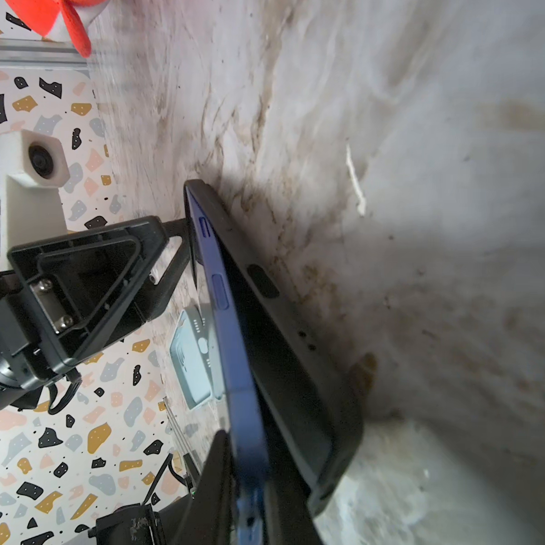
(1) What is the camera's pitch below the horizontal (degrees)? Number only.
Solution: 29
